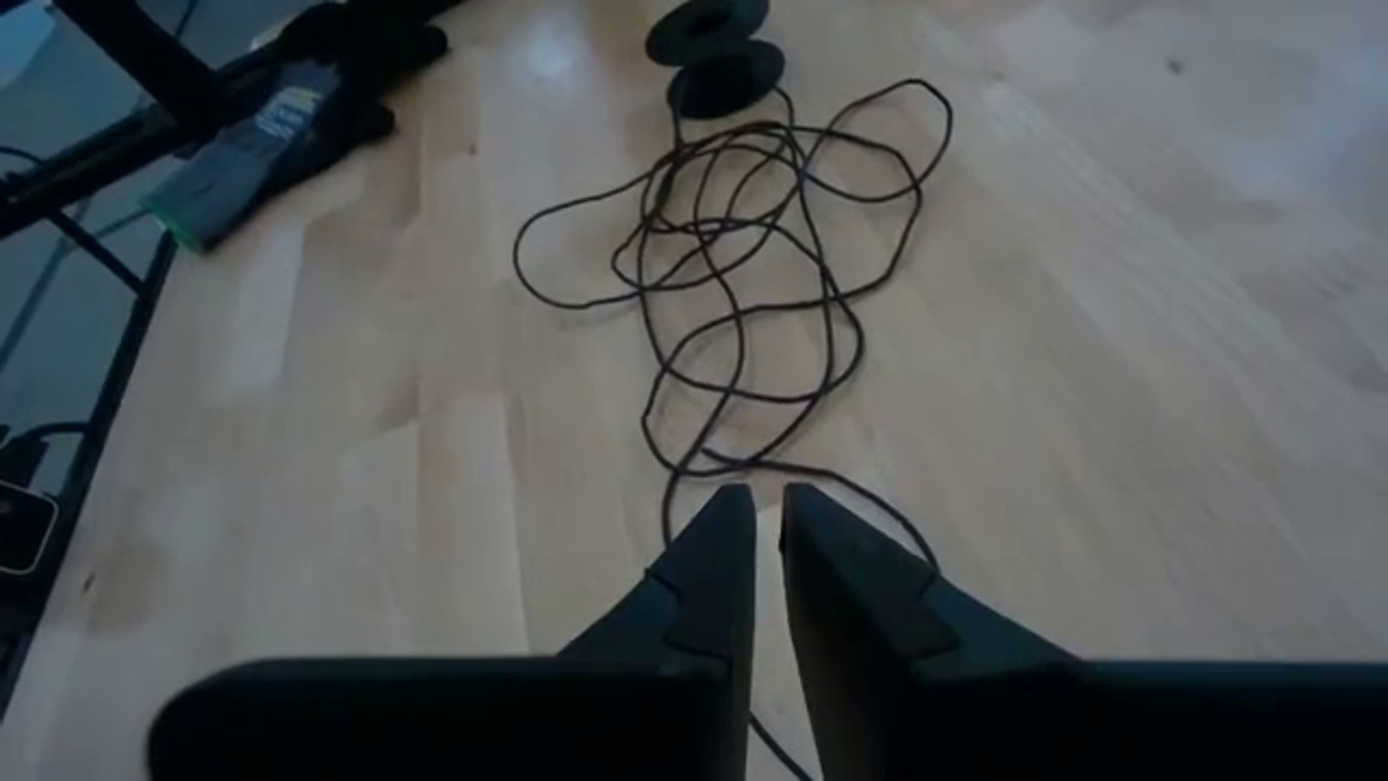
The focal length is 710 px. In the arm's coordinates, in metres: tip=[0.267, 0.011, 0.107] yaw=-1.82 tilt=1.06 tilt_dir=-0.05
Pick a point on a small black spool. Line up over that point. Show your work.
Small black spool: at (701, 42)
Where the gripper would land: (871, 700)
Error right in the picture ≈ -0.035 m
Error up in the picture ≈ 0.307 m
Picture right, in the arm's axes = (cos(yaw), sin(yaw)) = (cos(-1.82), sin(-1.82)) = (-0.247, -0.969)
Picture up, in the arm's axes = (-sin(yaw), cos(yaw)) = (0.969, -0.247)
Move = error right × picture right + error up × picture up = -0.035 × (-0.247, -0.969) + 0.307 × (0.969, -0.247) = (0.306, -0.042) m
New position = tip + move = (0.267, 0.011) + (0.306, -0.042) = (0.573, -0.031) m
Distance to move = √(0.306² + (-0.042)²) = 0.309 m
Lined up to begin with (within 0.02 m)? 0.309 ≥ 0.02, so no
